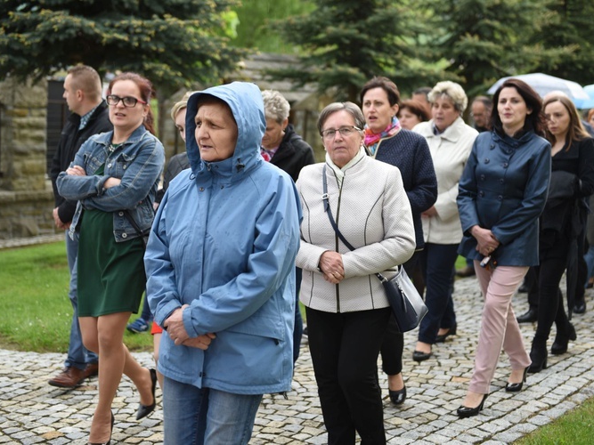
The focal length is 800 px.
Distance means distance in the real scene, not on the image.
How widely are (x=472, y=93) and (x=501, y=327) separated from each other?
1182cm

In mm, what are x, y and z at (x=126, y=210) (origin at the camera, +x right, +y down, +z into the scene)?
(-1068, -75, 5027)

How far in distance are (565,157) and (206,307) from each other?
4.55m

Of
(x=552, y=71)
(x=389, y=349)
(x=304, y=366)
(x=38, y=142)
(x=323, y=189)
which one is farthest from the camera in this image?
(x=552, y=71)

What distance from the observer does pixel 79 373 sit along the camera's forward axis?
607 centimetres

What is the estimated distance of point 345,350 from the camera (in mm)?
4426

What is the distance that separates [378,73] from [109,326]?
11.4 meters

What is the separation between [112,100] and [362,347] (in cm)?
223

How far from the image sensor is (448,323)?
25.4 ft

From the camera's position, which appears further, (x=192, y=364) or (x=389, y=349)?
(x=389, y=349)

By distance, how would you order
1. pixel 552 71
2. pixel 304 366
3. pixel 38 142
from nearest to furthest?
pixel 304 366 < pixel 38 142 < pixel 552 71

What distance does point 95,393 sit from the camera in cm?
590

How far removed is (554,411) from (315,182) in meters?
2.45

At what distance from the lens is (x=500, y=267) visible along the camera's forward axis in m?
5.73

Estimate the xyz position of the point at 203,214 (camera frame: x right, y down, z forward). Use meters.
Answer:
(-0.40, -0.03, 3.40)

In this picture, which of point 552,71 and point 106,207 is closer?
point 106,207

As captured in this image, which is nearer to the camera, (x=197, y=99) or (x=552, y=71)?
(x=197, y=99)

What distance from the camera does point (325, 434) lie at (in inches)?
203

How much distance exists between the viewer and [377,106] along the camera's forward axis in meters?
5.89

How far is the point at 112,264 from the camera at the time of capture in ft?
16.3

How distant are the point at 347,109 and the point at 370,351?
1381mm

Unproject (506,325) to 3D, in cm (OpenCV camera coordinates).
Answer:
(152, 75, 583)

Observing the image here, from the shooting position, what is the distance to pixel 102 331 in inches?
192
